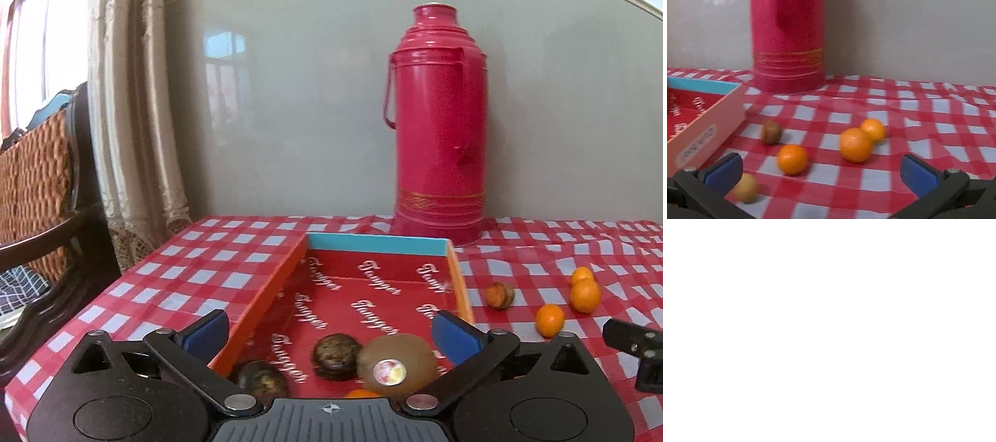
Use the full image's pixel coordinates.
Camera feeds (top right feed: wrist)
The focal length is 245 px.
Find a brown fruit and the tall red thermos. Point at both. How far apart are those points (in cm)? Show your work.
Brown fruit: at (771, 132), depth ≈ 28.6 cm
Tall red thermos: at (789, 7), depth ≈ 36.8 cm
Gap across the image ≈ 18.5 cm
Depth gap = 36.8 − 28.6 = 8.2 cm
Total distance = √(gap across the image² + depth gap²) = √(18.5² + 8.2²) = 20.2 cm
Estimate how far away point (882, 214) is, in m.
0.20
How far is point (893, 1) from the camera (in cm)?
47.5
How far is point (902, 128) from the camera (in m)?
0.32
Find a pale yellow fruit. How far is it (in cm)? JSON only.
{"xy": [746, 188], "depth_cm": 20.0}
